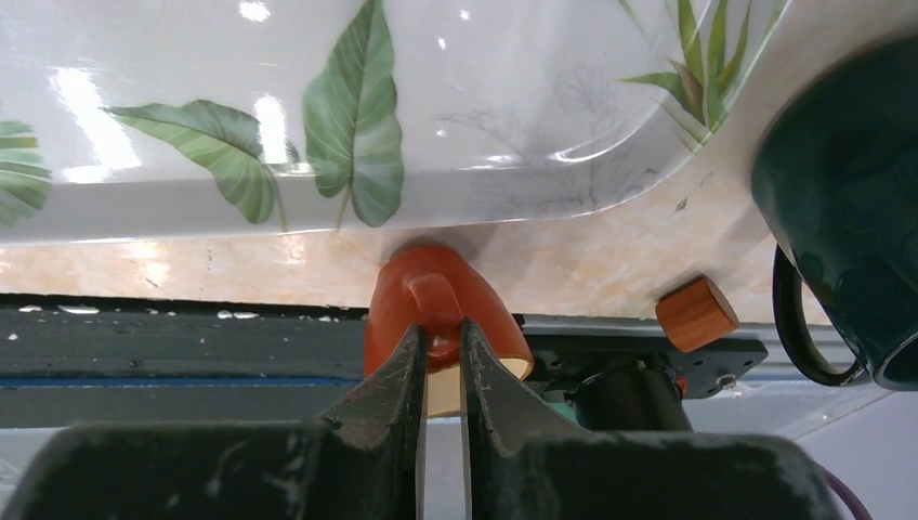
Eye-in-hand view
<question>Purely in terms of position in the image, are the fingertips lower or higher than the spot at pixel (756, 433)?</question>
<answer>higher</answer>
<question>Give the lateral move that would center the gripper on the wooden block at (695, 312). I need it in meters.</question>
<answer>0.123 m right</answer>
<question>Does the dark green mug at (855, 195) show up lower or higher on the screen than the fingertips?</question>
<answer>higher</answer>
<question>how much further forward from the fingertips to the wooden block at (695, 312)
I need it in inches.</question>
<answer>2.0 in</answer>
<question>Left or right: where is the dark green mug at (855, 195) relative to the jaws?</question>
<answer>right</answer>
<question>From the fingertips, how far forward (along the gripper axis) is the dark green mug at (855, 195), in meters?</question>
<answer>0.025 m</answer>
